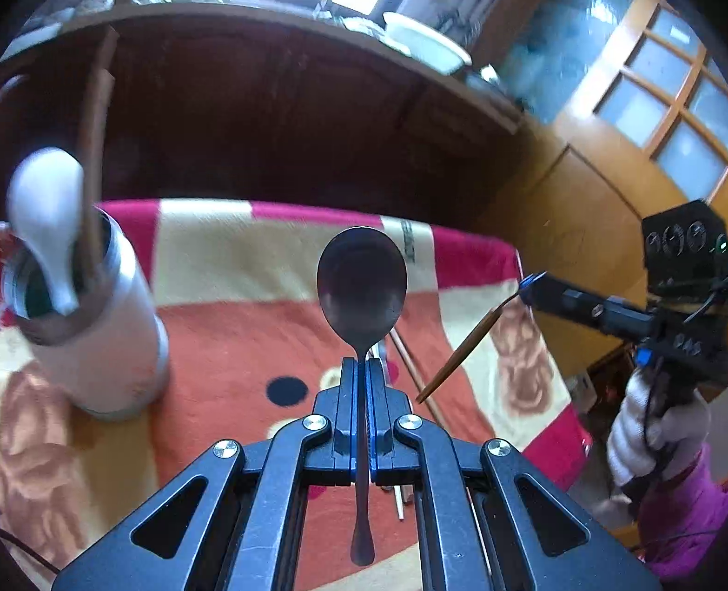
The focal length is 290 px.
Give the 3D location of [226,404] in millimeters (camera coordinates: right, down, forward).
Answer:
(-114, 90, 205)

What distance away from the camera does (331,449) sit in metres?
0.073

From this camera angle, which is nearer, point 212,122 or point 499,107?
point 212,122

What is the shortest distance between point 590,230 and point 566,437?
2.493 feet

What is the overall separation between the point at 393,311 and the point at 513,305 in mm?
429

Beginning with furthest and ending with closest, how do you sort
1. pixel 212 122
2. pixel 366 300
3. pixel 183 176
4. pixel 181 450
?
pixel 183 176, pixel 212 122, pixel 181 450, pixel 366 300

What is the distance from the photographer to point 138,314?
5.64 inches

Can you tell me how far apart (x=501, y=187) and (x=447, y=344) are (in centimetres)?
98.7

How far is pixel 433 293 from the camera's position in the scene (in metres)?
0.385

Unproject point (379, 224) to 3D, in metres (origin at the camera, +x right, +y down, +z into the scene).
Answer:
(0.020, -0.090, 0.355)

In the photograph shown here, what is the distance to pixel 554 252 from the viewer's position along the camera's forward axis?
875 mm

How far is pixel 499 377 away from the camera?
1.188 ft

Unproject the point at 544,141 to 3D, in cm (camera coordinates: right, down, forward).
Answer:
(72.4, -61.5, 85.6)

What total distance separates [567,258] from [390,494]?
98.8 centimetres

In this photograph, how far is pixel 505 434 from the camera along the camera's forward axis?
0.305 meters

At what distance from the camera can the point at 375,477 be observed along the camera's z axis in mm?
66

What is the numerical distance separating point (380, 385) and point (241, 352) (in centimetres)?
17.9

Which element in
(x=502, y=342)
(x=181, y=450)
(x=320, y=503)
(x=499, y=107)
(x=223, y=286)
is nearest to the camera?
(x=181, y=450)

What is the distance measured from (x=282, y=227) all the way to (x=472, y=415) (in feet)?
0.991

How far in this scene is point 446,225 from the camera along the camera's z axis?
1.336m

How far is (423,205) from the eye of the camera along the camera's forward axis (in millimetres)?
1198

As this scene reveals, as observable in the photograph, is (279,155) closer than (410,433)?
No

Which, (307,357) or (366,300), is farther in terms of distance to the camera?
(307,357)
